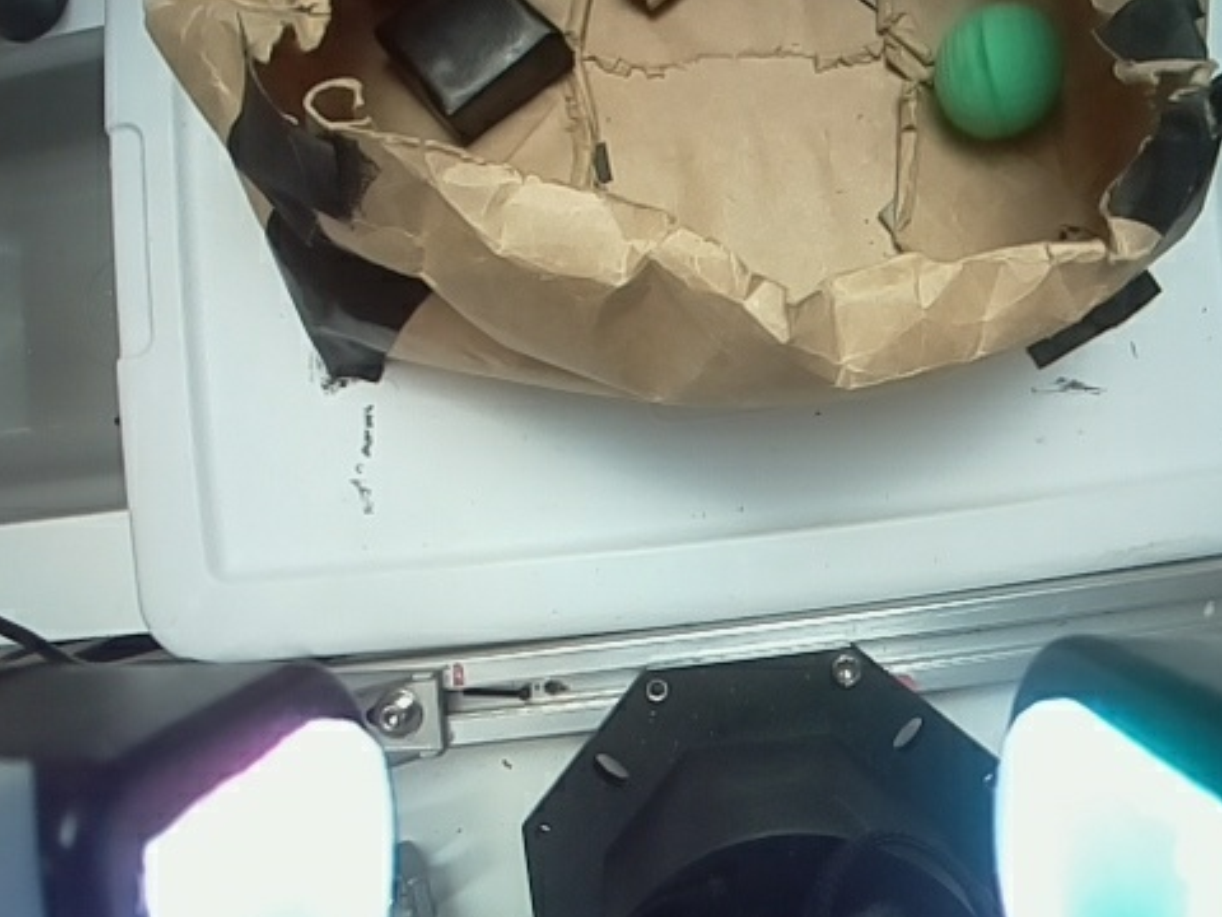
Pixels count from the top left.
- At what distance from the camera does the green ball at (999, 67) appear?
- around 257 millimeters
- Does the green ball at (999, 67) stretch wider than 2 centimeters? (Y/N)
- Y
